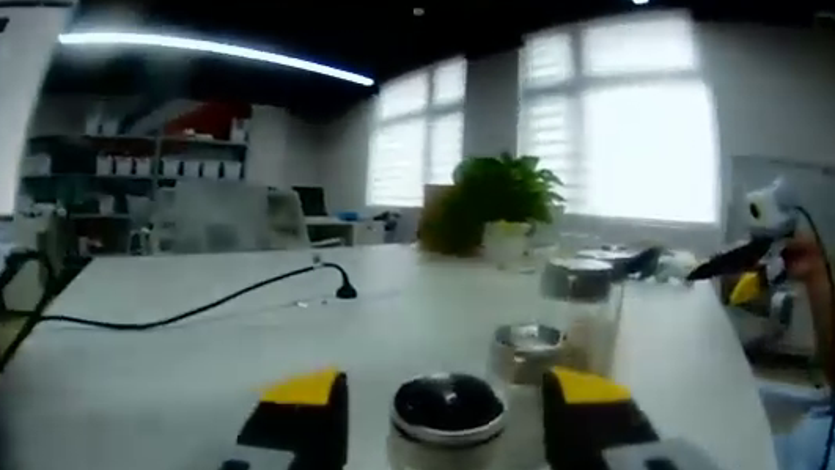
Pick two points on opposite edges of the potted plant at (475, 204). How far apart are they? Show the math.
Actual size: about 51.5 cm
Endpoints: (422, 224), (556, 174)
Apparent size = sqrt((556 - 422)^2 + (224 - 174)^2) = 143 px
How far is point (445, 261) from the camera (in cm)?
103.7
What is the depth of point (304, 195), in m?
3.246
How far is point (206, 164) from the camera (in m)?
3.792
